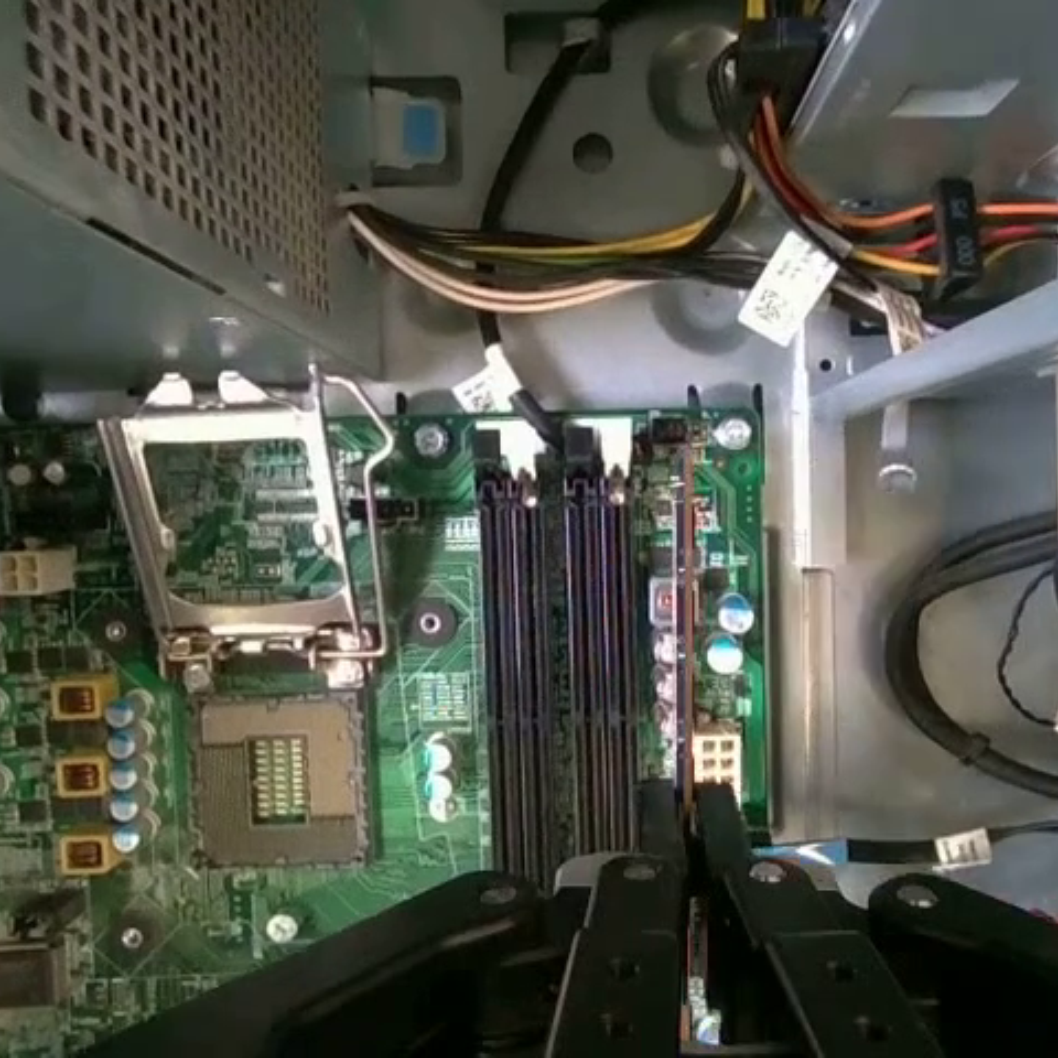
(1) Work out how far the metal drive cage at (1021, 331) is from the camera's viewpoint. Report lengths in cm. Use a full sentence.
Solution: The z-distance from the camera to the metal drive cage at (1021, 331) is 11 cm.
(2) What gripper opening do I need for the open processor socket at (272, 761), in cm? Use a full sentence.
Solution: To fit around the open processor socket at (272, 761), the fingers should spread 4 cm.
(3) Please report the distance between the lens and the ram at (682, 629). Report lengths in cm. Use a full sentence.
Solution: The ram at (682, 629) sits 20 cm from the camera.
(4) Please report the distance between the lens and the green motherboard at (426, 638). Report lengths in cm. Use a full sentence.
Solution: The green motherboard at (426, 638) sits 21 cm from the camera.
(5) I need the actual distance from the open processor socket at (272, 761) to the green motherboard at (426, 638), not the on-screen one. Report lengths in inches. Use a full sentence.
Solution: The actual distance between the open processor socket at (272, 761) and the green motherboard at (426, 638) is close to 2 in.
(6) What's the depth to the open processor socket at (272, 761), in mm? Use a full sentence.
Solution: The distance from the camera to the open processor socket at (272, 761) is 207 mm.
